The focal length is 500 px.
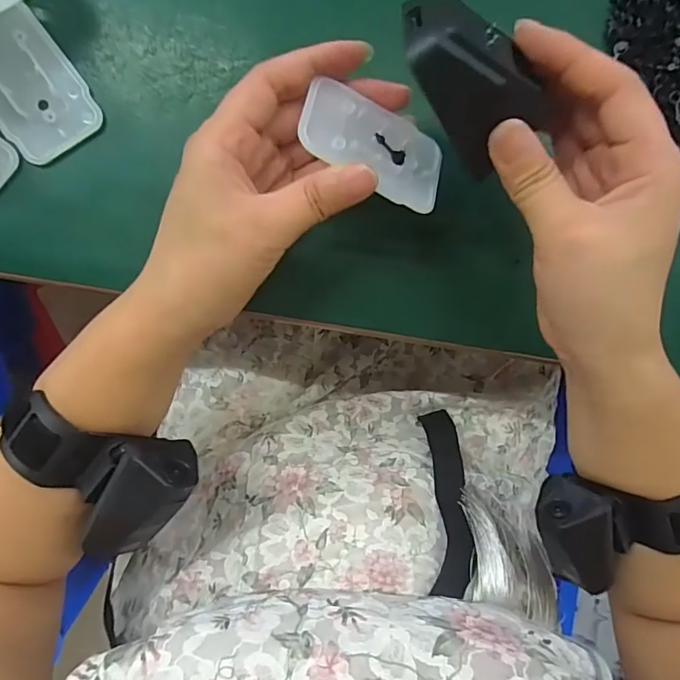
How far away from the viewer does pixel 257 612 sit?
212 mm

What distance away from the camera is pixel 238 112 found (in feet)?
0.673

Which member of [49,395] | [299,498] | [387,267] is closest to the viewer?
[49,395]

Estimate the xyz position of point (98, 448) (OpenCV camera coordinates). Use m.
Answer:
(-0.113, 0.051, 0.234)

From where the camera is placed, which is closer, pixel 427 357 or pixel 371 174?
pixel 371 174

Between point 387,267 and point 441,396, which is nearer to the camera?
point 387,267

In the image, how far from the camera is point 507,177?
206mm

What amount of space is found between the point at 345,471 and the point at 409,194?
18.0 cm

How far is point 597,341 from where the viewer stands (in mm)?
202

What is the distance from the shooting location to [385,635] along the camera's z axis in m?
0.204

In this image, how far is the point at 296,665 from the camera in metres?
0.191

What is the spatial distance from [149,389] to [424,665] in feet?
0.559

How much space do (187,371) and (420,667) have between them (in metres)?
0.269

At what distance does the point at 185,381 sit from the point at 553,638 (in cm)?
29.6

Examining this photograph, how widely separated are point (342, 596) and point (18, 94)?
282mm

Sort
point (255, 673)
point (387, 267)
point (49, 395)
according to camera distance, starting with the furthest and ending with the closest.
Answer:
1. point (387, 267)
2. point (49, 395)
3. point (255, 673)

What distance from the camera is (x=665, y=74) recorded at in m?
0.259

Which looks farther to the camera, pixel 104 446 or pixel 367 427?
pixel 367 427

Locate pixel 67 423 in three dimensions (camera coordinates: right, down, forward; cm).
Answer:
(-12.3, 3.8, 22.6)

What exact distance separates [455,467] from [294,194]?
0.215 meters

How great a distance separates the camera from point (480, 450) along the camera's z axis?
0.399 m

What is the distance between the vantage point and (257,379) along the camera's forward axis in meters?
0.382

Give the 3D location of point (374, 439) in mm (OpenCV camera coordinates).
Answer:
(26, 73, 362)
